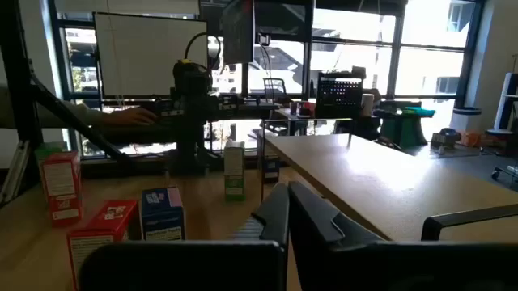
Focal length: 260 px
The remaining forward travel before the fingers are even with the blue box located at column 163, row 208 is 14.7cm.
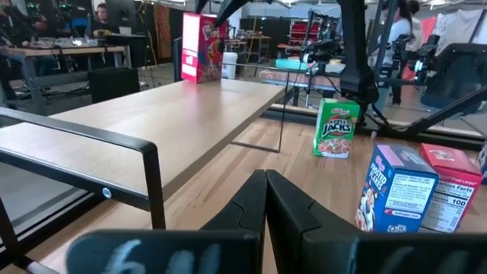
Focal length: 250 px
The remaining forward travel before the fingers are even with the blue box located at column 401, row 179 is 12.6cm.
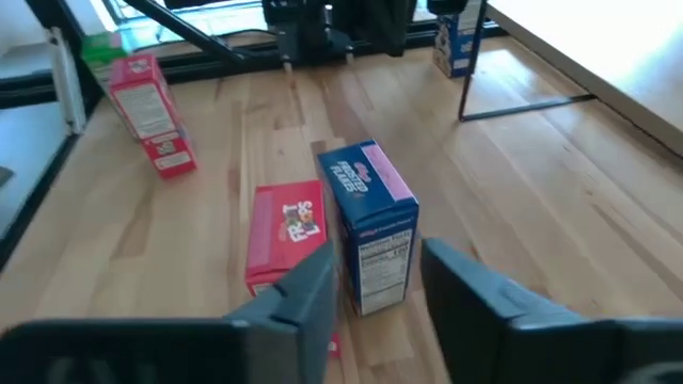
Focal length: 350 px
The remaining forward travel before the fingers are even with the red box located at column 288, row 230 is 7.9cm.
